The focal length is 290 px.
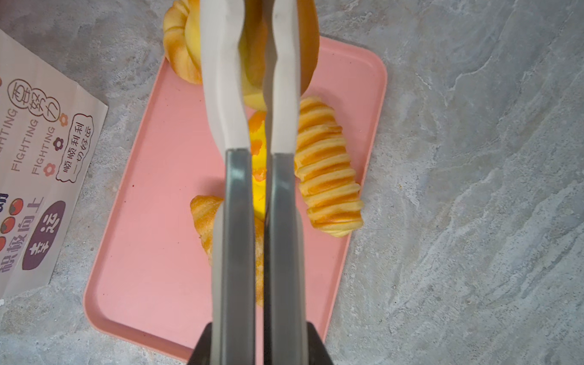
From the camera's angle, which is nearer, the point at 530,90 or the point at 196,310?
the point at 196,310

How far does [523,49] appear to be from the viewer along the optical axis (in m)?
0.397

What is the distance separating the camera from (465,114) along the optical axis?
0.380 m

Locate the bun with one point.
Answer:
[303,28]

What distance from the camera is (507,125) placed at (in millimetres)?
384

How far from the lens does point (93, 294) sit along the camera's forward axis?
307 mm

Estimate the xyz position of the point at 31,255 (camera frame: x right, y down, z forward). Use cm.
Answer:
(-27.1, 7.1, 27.0)

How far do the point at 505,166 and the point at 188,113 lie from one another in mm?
388

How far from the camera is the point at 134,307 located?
0.312 m

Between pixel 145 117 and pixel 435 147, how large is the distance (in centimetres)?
35.3

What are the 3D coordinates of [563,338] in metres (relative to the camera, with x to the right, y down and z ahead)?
(0.301, 0.162, 0.365)

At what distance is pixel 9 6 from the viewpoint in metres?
0.333

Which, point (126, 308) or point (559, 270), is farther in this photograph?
point (559, 270)

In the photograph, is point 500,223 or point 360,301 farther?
point 500,223

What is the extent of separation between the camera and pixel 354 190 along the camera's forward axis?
1.004ft

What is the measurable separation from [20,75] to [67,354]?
28.2 cm

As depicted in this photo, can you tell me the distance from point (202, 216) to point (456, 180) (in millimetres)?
300

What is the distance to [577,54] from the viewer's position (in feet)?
1.324
